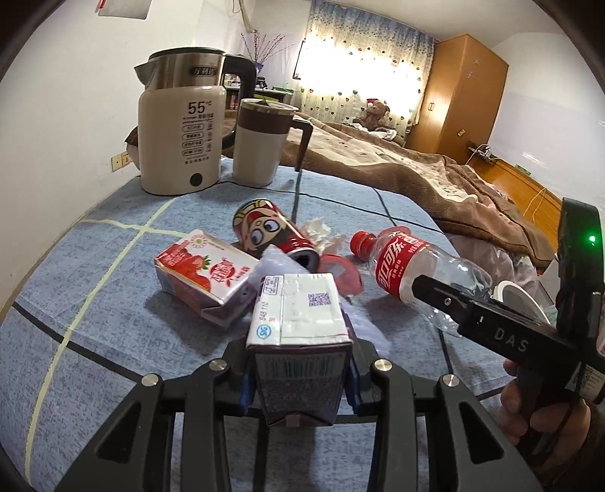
Out of the cream electric kettle near column 180, row 129 and the red can near column 272, row 237, which is closer in? Format: JSON
Answer:
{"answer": "red can"}
Give me the depth of the strawberry milk carton near column 204, row 274. (in centimeters) No need to be exact. Format: JSON
Answer:
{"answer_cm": 15}
Which of these two is further from the camera: the point at column 106, row 297, the lidded cup near column 263, row 142? Format: JSON
Answer:
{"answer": "lidded cup near column 263, row 142"}
Camera-to-point at column 134, row 125 range? (in centimeters) No need to be exact. Format: JSON
Answer:
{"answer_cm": 97}
The strawberry milk carton near column 204, row 274 from the lidded cup near column 263, row 142, distance? (in centimeters) No need to be exact. Format: JSON
Answer:
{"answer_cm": 24}
